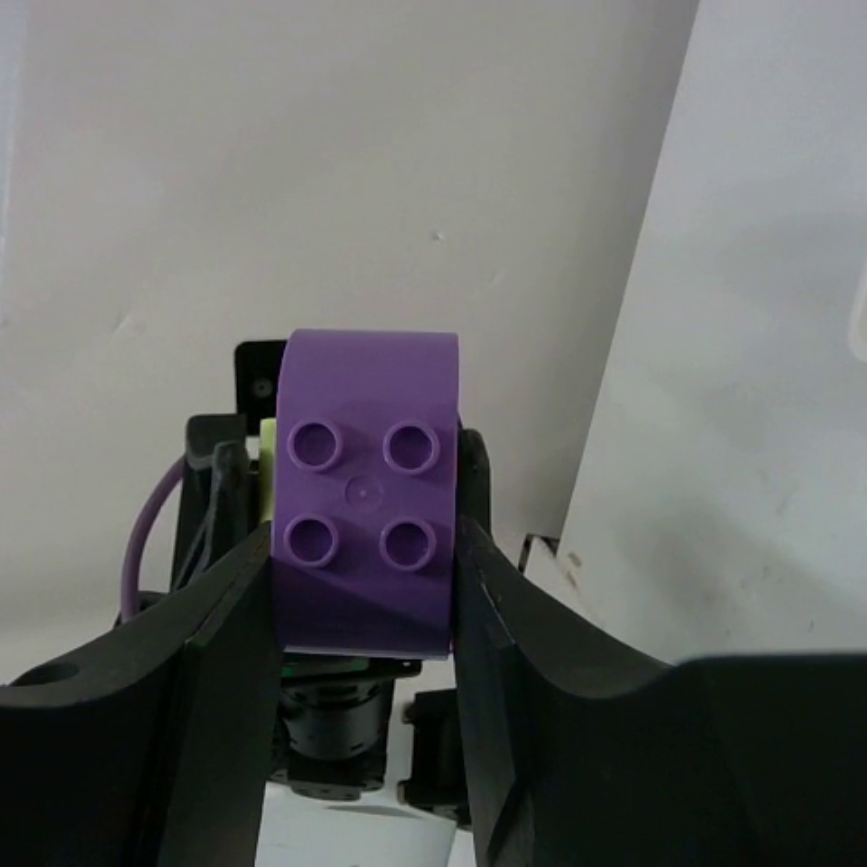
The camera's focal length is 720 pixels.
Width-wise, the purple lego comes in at 1.2 inches.
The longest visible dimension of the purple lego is 2.3 inches.
